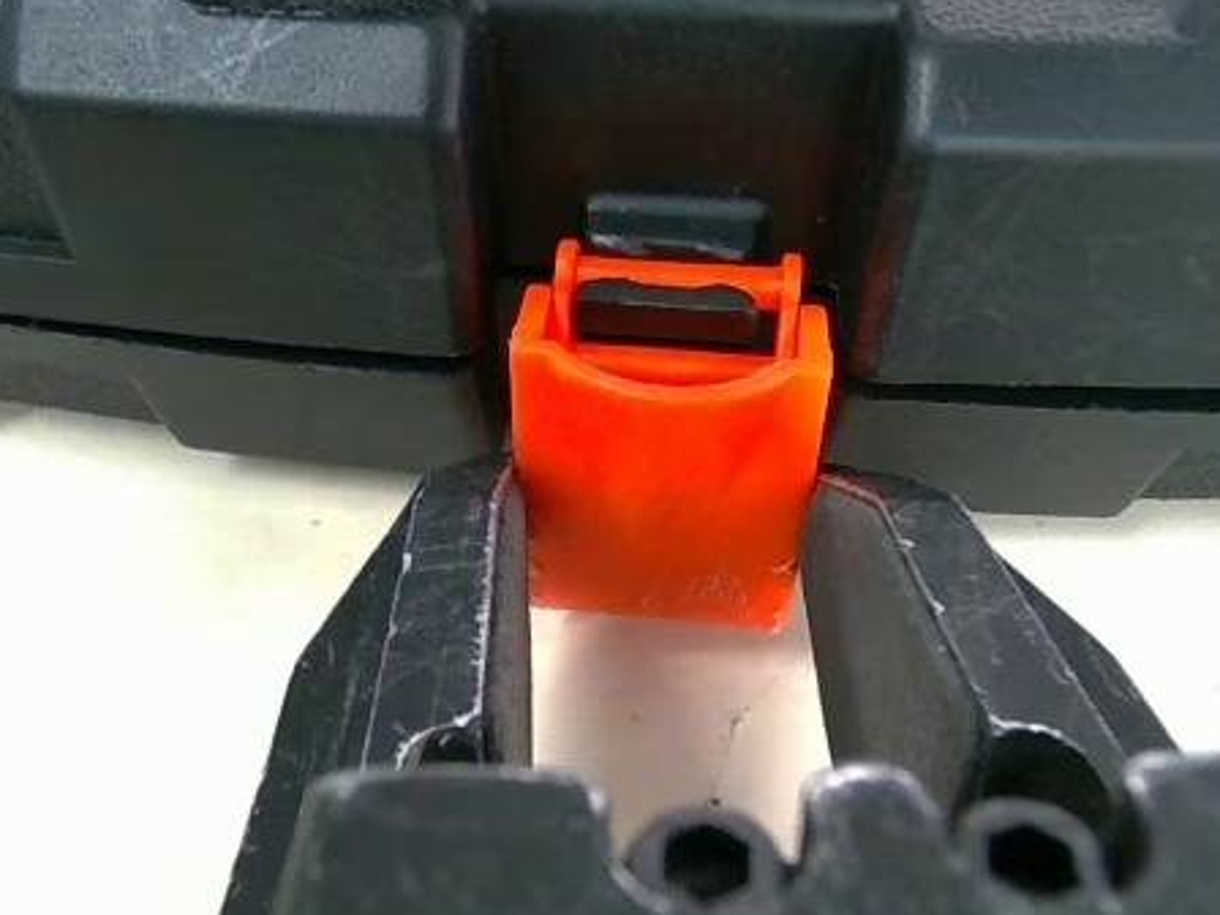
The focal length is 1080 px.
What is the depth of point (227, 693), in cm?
12.1
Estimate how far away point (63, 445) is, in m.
0.137
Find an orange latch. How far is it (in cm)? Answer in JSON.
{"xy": [663, 453], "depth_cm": 9.1}
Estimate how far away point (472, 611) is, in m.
0.071
